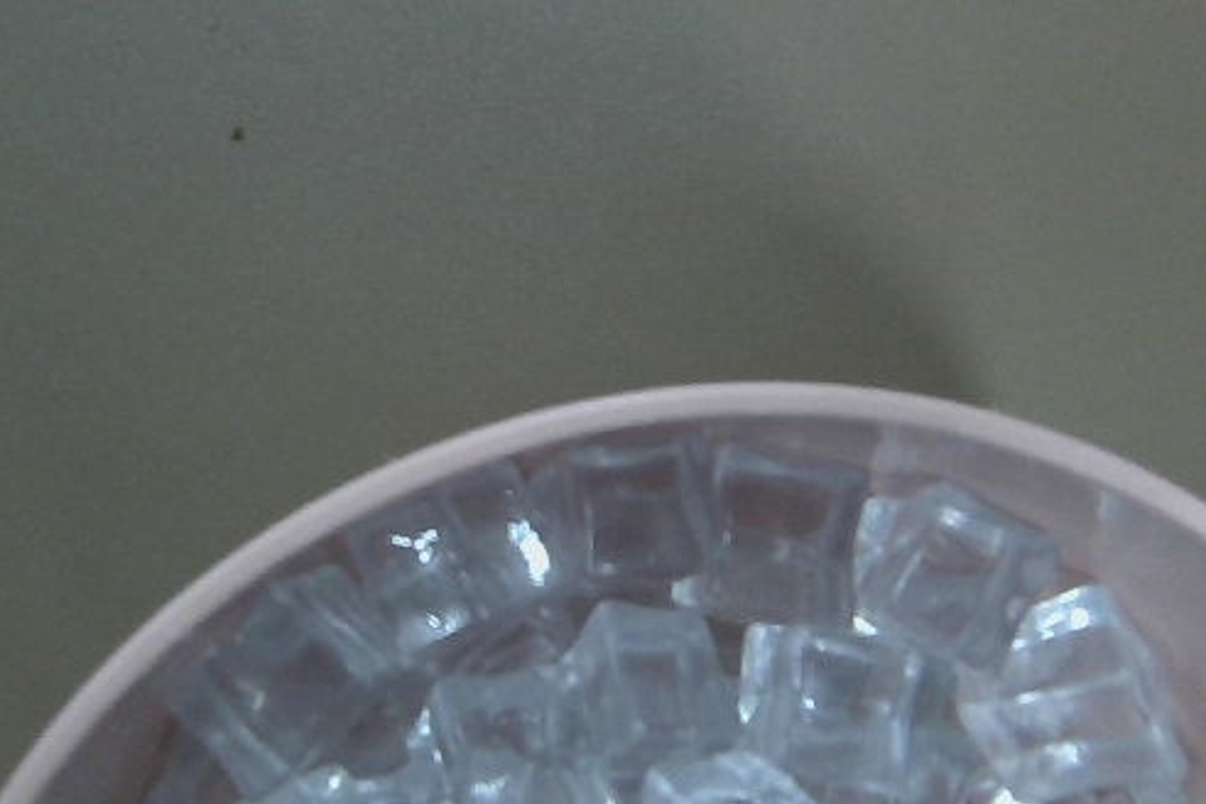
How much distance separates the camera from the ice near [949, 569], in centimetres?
16.6 centimetres or so.

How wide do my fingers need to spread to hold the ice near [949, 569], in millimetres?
Somewhere near 26 millimetres.

